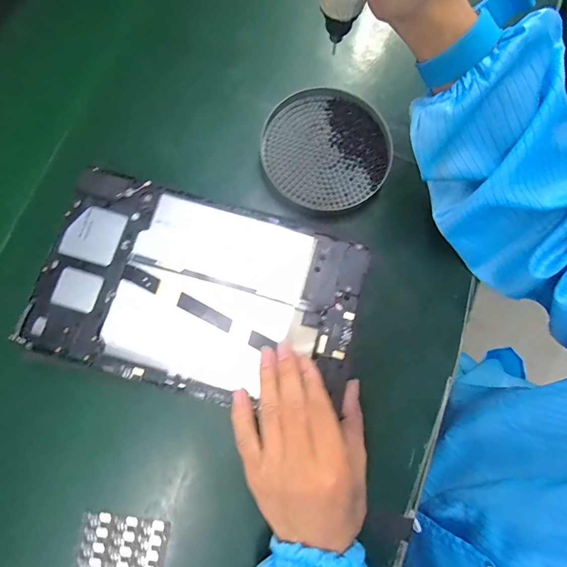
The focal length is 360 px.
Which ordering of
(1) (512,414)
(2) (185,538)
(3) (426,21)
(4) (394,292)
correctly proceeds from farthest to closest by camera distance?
(2) (185,538) → (4) (394,292) → (1) (512,414) → (3) (426,21)

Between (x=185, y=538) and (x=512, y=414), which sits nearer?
(x=512, y=414)

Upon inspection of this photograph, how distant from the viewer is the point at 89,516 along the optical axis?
0.266 metres

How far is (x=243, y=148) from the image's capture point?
328 millimetres

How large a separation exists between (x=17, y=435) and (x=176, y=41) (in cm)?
50.7

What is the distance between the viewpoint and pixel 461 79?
0.225 meters

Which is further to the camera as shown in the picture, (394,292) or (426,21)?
(394,292)

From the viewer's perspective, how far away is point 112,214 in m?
0.285

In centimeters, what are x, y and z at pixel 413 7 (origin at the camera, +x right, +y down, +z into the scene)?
(7.1, -15.1, 19.7)

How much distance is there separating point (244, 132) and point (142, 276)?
0.162 m

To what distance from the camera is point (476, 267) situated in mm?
305

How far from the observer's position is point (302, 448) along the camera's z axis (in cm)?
23.0

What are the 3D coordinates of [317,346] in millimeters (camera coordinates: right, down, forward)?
(26, 48, 273)

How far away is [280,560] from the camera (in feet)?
0.775

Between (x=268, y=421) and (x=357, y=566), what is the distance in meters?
0.110

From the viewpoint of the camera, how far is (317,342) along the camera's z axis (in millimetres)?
274

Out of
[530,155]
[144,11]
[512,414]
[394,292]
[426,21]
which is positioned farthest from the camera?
[144,11]

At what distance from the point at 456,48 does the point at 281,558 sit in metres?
0.345

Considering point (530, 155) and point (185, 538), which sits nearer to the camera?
point (530, 155)

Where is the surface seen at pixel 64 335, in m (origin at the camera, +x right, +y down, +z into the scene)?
(-0.160, 0.038, 0.263)

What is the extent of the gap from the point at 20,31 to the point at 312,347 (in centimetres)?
40.5

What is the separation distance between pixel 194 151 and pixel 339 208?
14.3 centimetres

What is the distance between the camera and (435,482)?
0.311 meters
